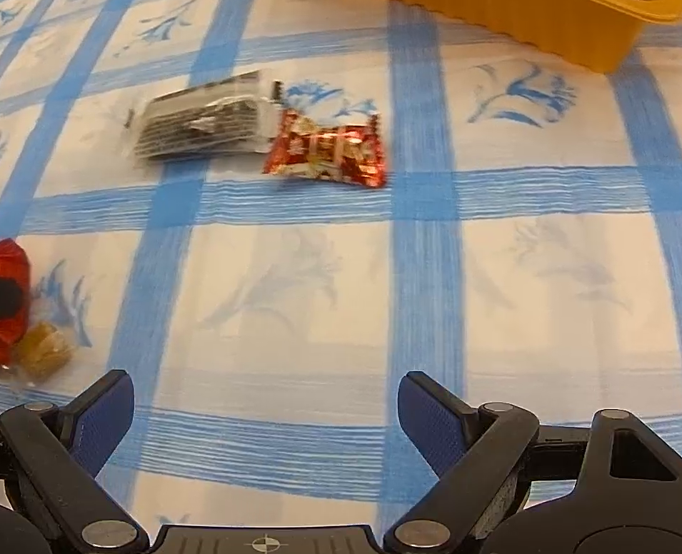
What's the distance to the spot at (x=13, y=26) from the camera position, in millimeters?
420
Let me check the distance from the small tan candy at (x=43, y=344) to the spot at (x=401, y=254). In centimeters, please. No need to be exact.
16
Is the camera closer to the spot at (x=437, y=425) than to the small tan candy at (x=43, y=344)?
Yes
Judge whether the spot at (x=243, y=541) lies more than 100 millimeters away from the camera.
No
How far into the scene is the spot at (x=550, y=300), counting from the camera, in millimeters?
198
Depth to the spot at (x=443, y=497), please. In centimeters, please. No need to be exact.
7
